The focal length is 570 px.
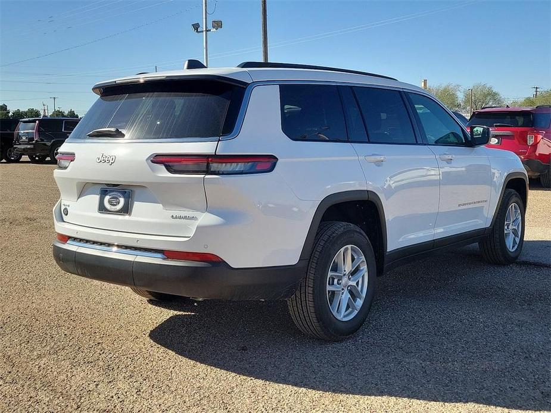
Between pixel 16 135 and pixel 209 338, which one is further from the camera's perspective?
pixel 16 135

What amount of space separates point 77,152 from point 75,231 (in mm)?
532

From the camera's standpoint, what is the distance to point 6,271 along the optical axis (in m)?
5.82

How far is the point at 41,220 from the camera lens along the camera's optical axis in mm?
8992

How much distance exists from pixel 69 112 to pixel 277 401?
72.2 m

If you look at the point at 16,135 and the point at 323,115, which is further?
the point at 16,135

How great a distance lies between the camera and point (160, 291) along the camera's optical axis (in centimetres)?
343

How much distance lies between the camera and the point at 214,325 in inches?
169

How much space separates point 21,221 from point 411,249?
21.6ft

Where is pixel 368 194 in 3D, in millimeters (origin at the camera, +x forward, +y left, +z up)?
(4070, -669, 84)

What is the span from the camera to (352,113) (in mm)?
4266

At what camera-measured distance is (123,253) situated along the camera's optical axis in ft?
11.4

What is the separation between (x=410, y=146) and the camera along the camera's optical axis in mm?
4660

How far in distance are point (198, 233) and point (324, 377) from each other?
115cm

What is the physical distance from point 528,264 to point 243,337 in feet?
12.2

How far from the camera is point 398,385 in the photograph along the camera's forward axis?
10.8 feet

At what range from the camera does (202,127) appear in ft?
11.0

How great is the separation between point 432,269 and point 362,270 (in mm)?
2132

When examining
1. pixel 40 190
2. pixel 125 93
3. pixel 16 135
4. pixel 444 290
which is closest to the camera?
pixel 125 93

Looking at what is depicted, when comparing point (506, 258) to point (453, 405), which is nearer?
point (453, 405)

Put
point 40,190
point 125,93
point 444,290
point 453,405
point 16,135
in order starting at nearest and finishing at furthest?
point 453,405 → point 125,93 → point 444,290 → point 40,190 → point 16,135

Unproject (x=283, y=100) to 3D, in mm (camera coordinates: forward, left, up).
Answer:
(3721, -55, 696)

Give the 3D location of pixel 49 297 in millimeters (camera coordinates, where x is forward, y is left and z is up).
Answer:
(4961, 1982, -798)
